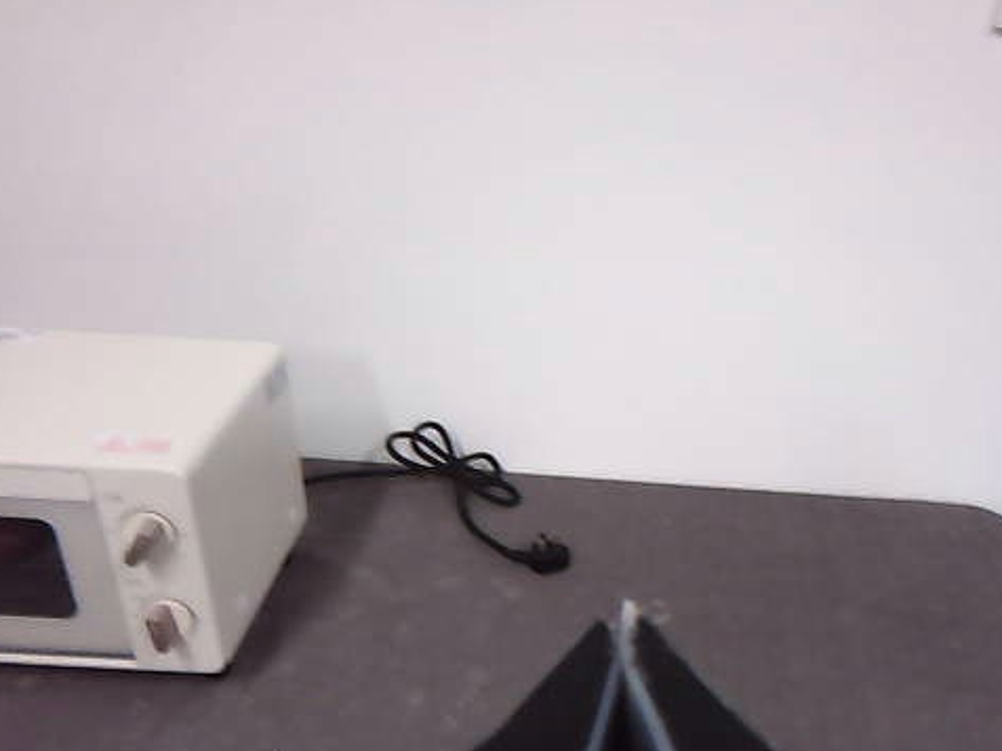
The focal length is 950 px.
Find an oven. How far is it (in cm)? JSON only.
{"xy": [106, 499], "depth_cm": 61.9}
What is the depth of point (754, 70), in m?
0.80
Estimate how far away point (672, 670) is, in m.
0.11
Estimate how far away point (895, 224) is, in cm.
86.2
